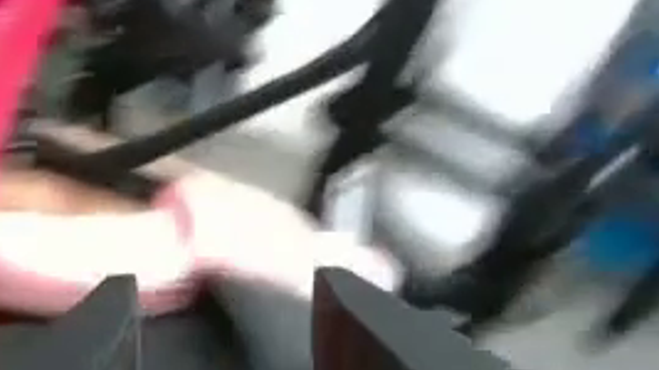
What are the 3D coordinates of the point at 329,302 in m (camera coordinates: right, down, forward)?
(0.000, 0.015, 0.104)

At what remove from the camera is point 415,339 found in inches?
3.38

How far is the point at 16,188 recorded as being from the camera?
68.6 centimetres

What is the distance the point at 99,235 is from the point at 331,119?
1.351ft

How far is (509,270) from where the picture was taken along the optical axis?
3.140ft

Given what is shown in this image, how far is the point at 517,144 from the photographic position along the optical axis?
0.960 metres

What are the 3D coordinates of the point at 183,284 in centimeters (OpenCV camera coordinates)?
(-8.0, 5.5, 43.5)

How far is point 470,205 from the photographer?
0.962 meters

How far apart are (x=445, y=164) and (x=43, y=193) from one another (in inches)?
18.19

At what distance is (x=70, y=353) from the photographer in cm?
7.6

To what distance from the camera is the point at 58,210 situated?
2.253ft

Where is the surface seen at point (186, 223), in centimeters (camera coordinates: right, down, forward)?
(-8.4, 2.3, 46.1)

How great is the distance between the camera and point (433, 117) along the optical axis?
3.093 ft

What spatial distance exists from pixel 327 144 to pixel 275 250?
0.400 metres

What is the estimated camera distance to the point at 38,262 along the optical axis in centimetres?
42.3

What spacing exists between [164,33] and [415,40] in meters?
0.285
